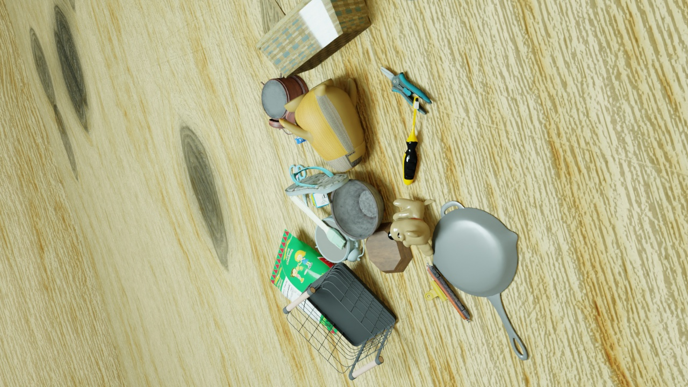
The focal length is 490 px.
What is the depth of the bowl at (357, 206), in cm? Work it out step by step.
Edges: (357, 179), (357, 240)
True size across the view ≈ 14.2 cm
Size in pixels = 240 − 179 = 61 px
Depth = focal length × true size ÷ size in pixels = 490 × 14.2 ÷ 61 = 114.1 cm
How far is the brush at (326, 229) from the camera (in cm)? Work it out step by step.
Edges: (289, 196), (344, 245)
True size across the view ≈ 18.7 cm
Size in pixels = √((344 − 289)² + (245 − 196)²) = 74 px
Depth = focal length × true size ÷ size in pixels = 490 × 18.7 ÷ 74 = 123.8 cm
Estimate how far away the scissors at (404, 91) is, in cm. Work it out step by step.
Edges: (380, 68), (426, 112)
True size across the view ≈ 13.5 cm
Size in pixels = √((426 − 380)² + (112 − 68)²) = 64 px
Depth = focal length × true size ÷ size in pixels = 490 × 13.5 ÷ 64 = 103.4 cm
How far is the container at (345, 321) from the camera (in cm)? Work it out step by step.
Edges: (308, 286), (383, 362)
True size across the view ≈ 25.9 cm
Size in pixels = √((383 − 308)² + (362 − 286)²) = 107 px
Depth = focal length × true size ÷ size in pixels = 490 × 25.9 ÷ 107 = 118.6 cm
